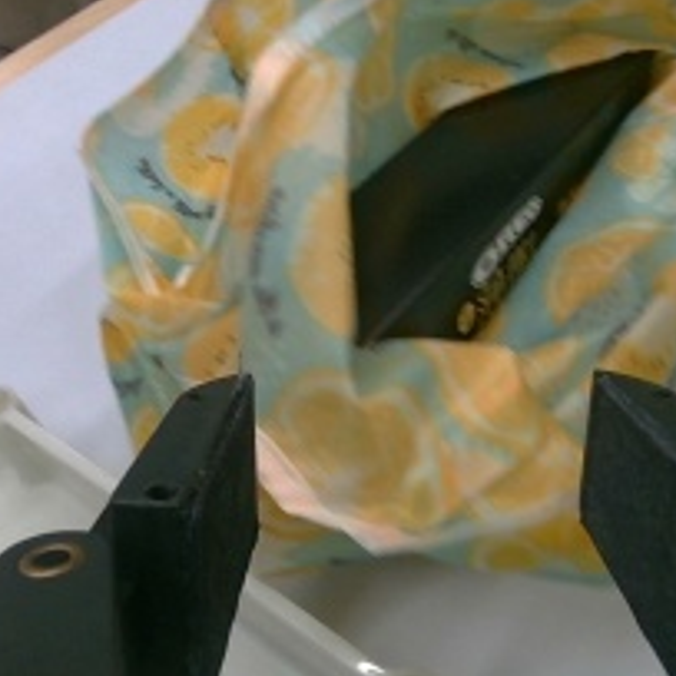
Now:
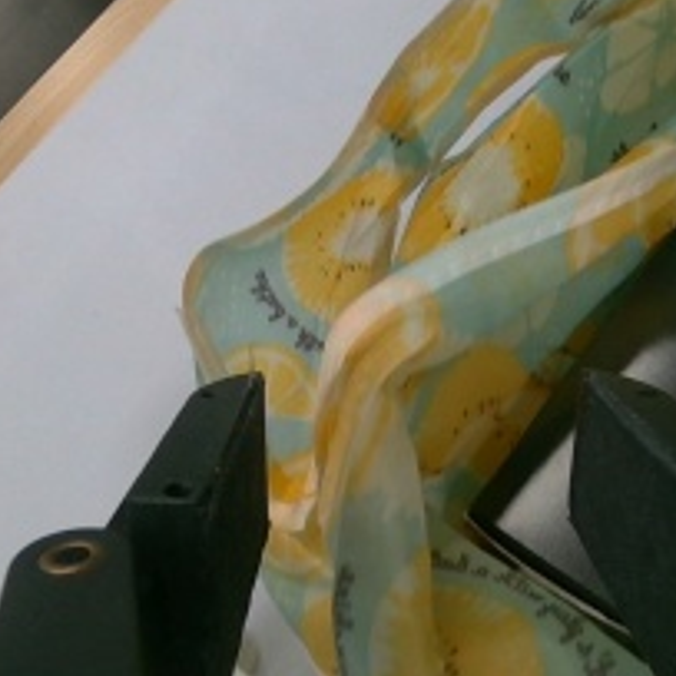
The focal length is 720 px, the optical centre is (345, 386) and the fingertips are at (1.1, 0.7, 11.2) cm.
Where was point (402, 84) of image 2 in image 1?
[230, 11]
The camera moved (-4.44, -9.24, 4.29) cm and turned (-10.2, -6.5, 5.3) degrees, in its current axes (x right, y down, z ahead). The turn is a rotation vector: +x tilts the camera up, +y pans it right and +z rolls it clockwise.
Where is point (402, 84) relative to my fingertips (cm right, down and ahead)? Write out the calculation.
Same point in image 1: (230, 11)
Lens distortion: small
With the camera's turn undone = (230, 11) rotated by (10.2, 6.5, -5.3) degrees = (260, -152)
Disparity in y = -152 - 84 = -236 px
Pixels from centre = -152 - 386 = -538 px
Depth = (focal length * move down - pixels from centre * move ahead) / disparity = (720 * (-9.24) - (-538) * 4.29) / (-236) = (-6652.8 - (-2308.02)) / (-236) = -4344.78 / (-236) = 18.4 cm
Right of the camera = (x - centre x) * depth / focal length = (402 - 345) * 18.4 / 720 = 1.5 cm
Down from the camera = (y - centre y) * depth / focal length = (84 - 386) * 18.4 / 720 = -7.7 cm
Offset = (right, down, depth) - fingertips = (1.5, -7.7, 18.4) - (1.1, 0.7, 11.2) = (0.4, -8.4, 7.2) cm
Between the fingers? no
